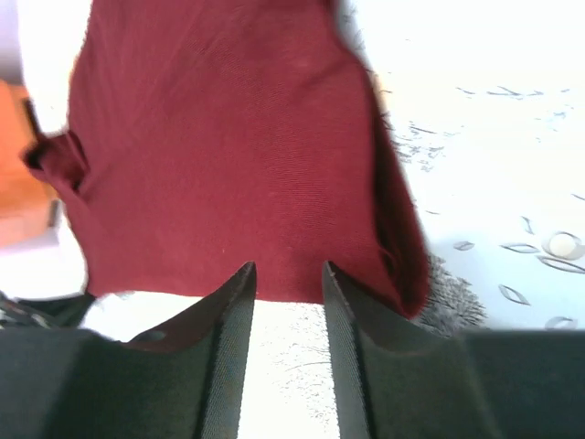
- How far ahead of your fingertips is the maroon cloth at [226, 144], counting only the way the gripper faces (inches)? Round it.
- 3 inches.
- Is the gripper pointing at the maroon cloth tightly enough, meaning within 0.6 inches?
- Nope.
